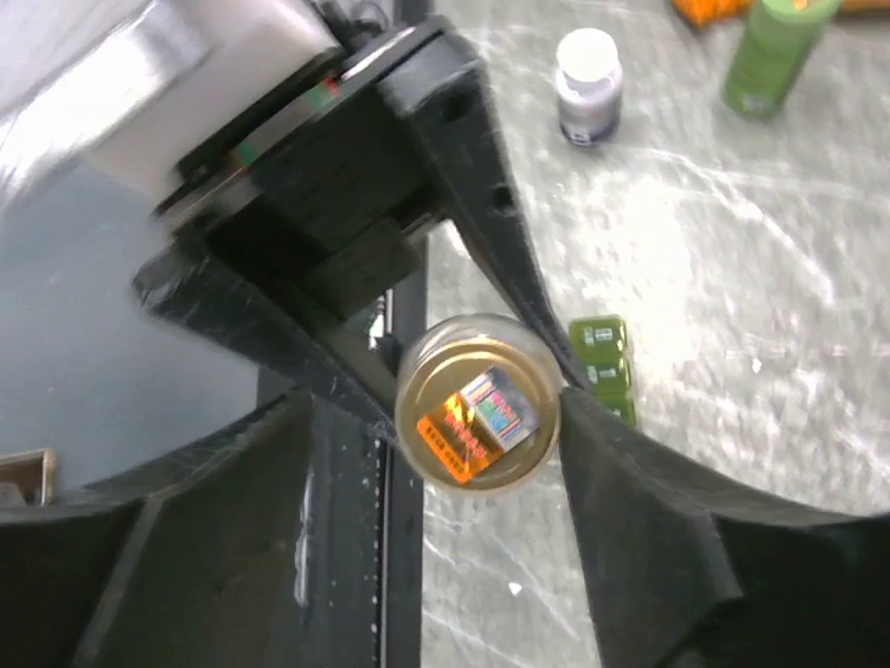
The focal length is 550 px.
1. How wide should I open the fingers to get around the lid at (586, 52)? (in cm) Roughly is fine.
Around 4cm across.
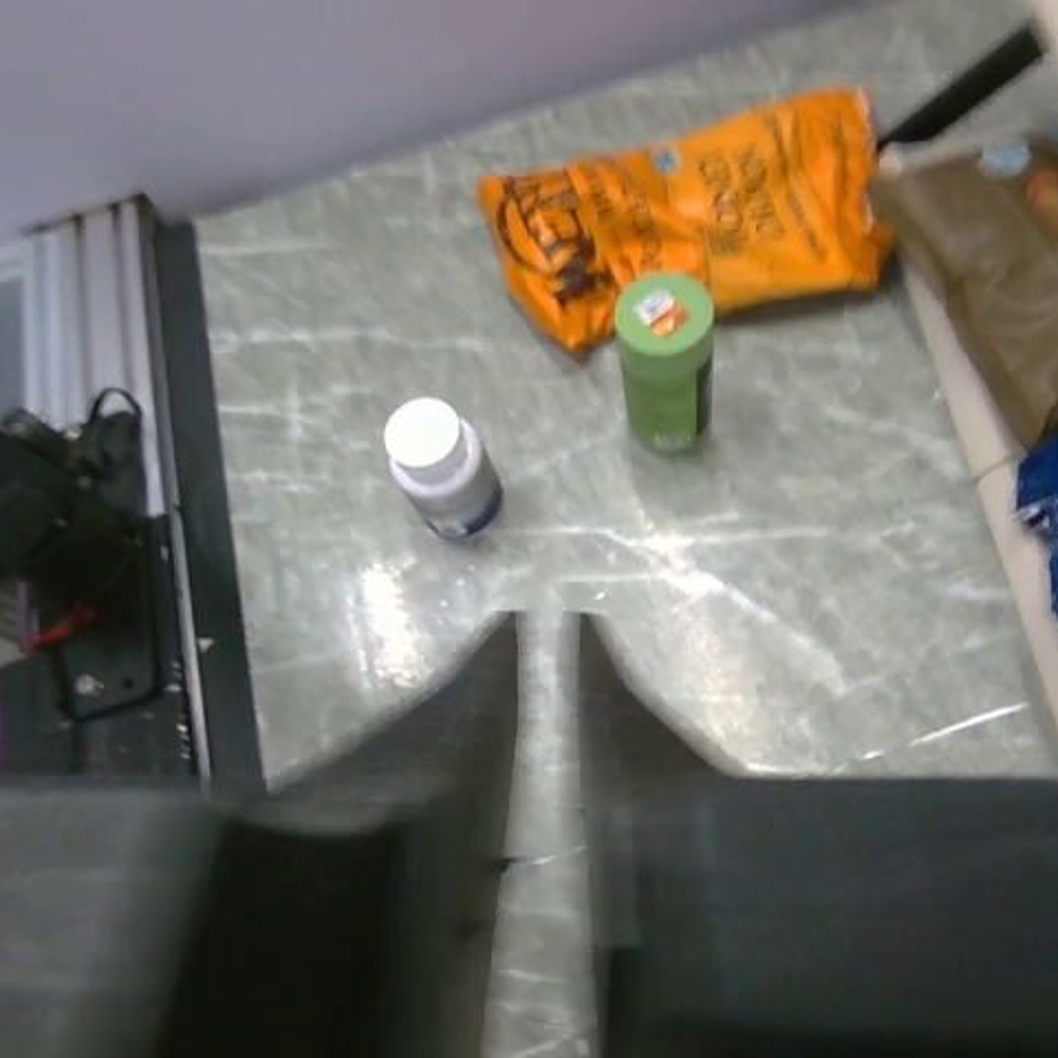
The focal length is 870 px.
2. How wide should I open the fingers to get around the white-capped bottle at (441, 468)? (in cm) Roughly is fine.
Around 5cm across.
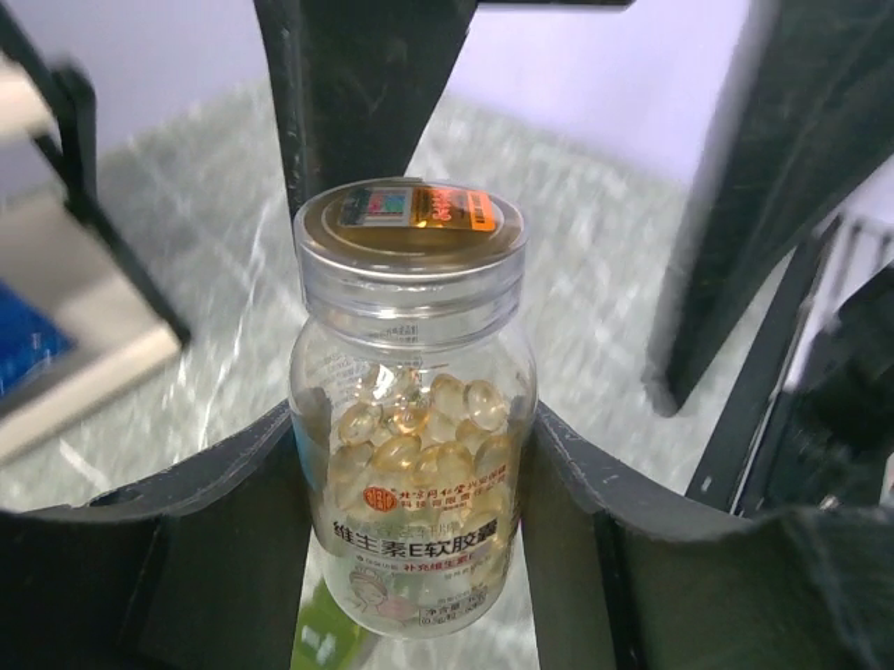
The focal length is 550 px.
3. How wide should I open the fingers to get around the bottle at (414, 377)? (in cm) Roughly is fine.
Around 5cm across.
